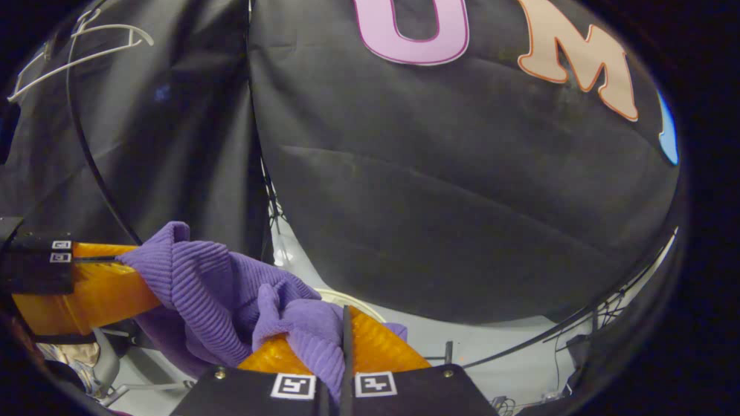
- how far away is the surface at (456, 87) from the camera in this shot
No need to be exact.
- around 42 cm
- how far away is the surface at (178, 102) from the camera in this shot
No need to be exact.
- around 38 cm
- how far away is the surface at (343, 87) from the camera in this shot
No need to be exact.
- around 50 cm
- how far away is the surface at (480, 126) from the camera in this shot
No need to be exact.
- around 44 cm
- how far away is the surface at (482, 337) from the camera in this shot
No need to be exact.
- around 90 cm
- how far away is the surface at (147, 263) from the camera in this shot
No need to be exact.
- around 8 cm
